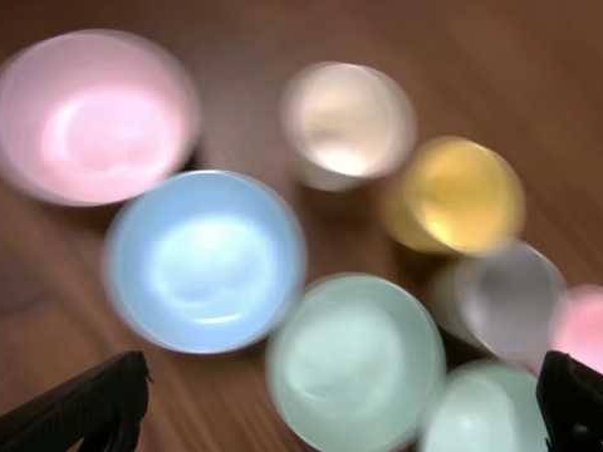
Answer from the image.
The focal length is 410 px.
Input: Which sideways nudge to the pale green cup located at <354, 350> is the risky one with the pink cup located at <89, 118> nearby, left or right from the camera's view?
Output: Left.
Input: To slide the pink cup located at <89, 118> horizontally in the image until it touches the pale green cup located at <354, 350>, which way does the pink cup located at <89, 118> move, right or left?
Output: Right.
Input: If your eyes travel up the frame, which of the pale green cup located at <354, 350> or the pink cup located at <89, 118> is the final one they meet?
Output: The pink cup.
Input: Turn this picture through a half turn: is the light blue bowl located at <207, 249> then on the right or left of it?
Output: Right.
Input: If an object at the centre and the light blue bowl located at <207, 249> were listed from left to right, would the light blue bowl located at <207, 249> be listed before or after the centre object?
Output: Before.
